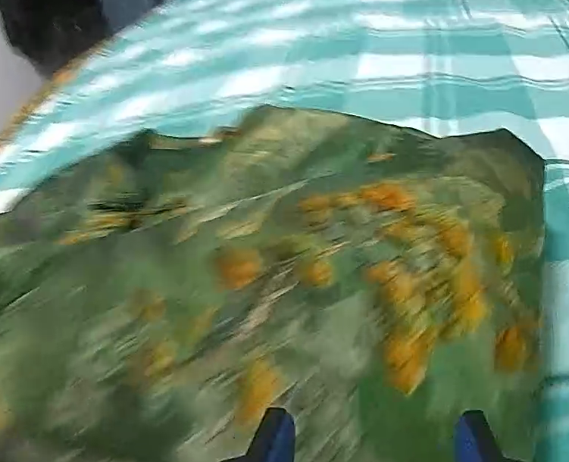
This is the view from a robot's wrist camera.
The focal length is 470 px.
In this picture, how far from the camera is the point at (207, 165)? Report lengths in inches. The depth is 14.3 in.
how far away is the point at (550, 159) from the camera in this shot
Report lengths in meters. The camera is 0.299 m from the point at (550, 159).
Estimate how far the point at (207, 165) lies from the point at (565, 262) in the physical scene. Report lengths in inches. Just about 10.5 in.
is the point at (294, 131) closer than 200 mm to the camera no
